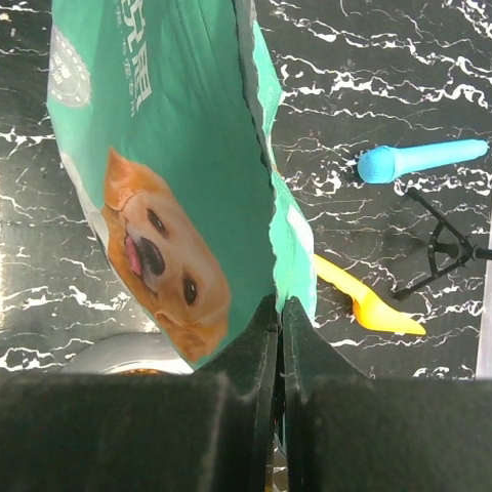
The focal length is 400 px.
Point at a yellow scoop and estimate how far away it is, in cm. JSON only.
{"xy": [372, 313], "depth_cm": 52.8}
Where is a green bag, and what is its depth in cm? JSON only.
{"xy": [165, 89], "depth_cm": 13.3}
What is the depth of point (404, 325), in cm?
54.1
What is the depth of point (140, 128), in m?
0.154
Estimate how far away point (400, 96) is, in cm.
56.6
